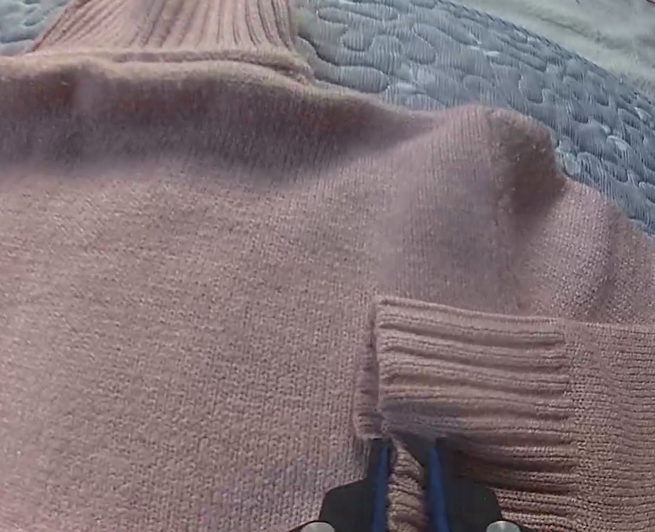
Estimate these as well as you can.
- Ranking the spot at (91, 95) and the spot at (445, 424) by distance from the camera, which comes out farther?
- the spot at (91, 95)
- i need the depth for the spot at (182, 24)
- 17.2 cm
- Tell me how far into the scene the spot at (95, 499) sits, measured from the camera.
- 9.9 cm
